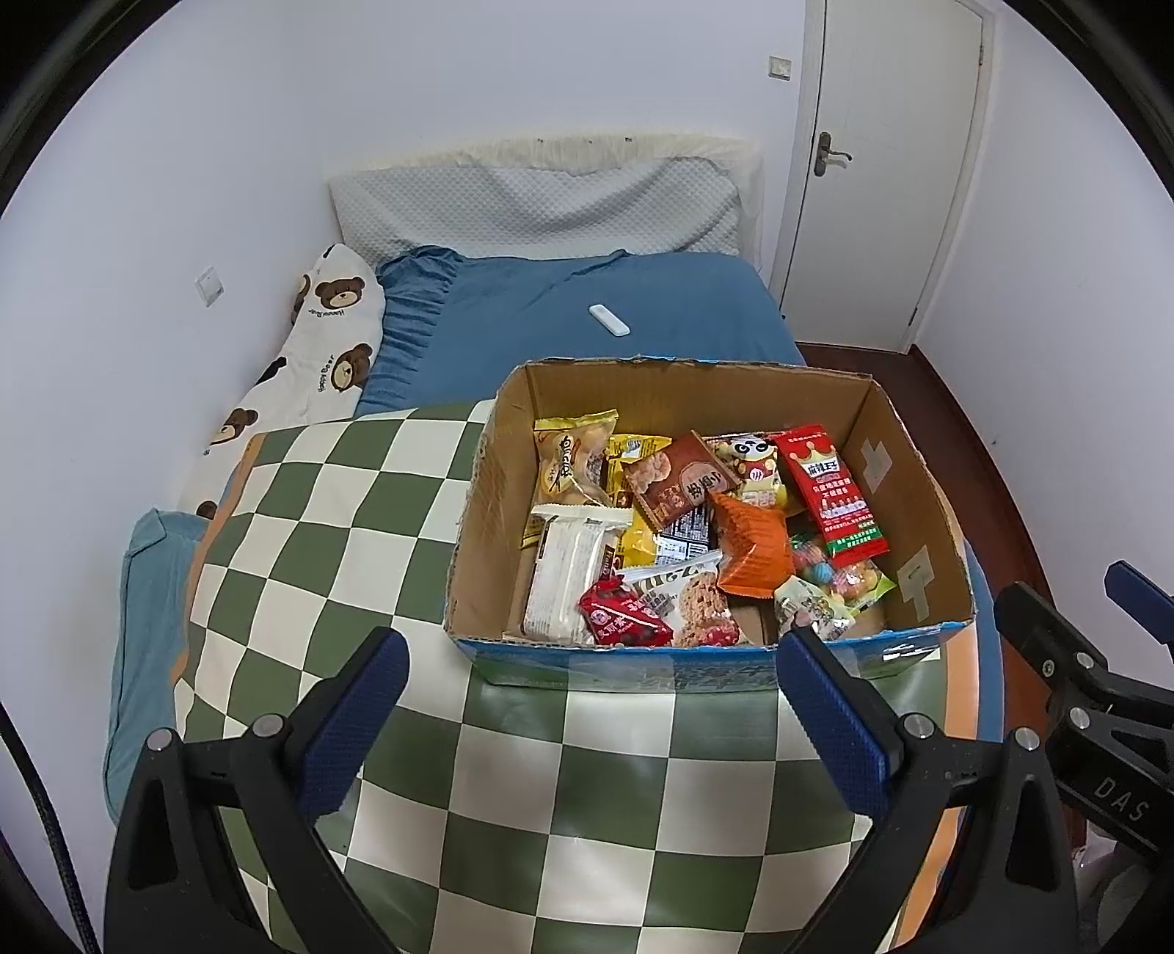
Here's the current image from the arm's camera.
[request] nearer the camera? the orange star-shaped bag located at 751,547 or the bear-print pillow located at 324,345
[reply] It looks like the orange star-shaped bag is nearer.
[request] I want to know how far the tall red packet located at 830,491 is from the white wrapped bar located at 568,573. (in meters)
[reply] 0.225m
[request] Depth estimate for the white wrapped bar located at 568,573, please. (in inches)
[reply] Depth: 12.3in.
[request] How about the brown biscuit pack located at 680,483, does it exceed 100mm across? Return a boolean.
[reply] False
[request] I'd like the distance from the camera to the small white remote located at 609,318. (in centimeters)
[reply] Roughly 119.4cm from the viewpoint.
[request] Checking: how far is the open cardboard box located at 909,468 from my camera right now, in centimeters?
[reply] Looks like 30.0cm.
